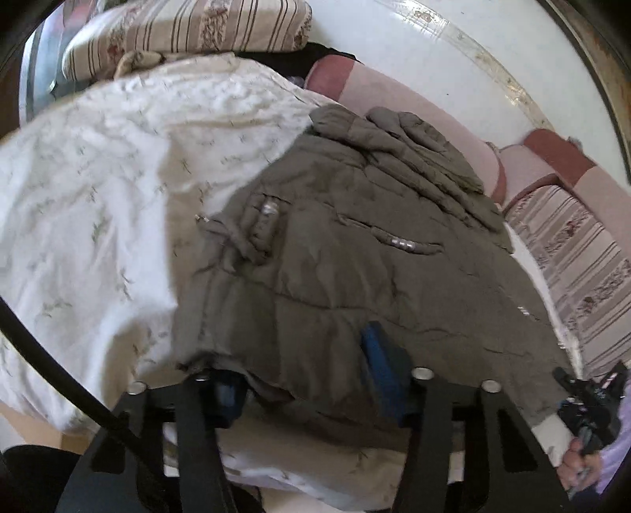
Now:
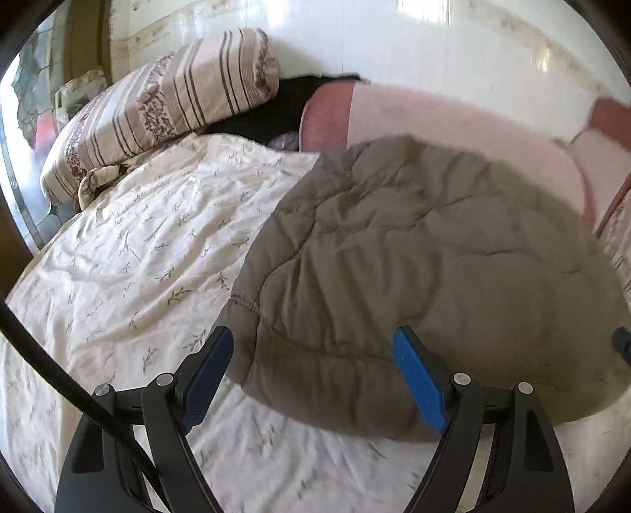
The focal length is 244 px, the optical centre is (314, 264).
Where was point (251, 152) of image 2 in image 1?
[276, 78]
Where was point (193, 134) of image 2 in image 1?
[232, 54]
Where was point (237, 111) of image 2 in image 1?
[270, 50]
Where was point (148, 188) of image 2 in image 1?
[192, 76]
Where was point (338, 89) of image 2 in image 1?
[343, 61]
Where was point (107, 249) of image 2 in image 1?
[168, 97]
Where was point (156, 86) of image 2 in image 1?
[224, 8]
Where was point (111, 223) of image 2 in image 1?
[160, 87]
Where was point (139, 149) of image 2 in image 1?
[184, 49]
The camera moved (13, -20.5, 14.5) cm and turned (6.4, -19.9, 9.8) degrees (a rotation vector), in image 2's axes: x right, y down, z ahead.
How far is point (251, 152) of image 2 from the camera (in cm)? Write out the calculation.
Match in image 1: (276, 78)
Lens distortion: too large to triangulate
Depth by eye ~ 42.7 cm
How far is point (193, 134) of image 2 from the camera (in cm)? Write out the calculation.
Match in image 1: (232, 54)
Lens distortion: too large to triangulate
Depth by eye ~ 43.4 cm
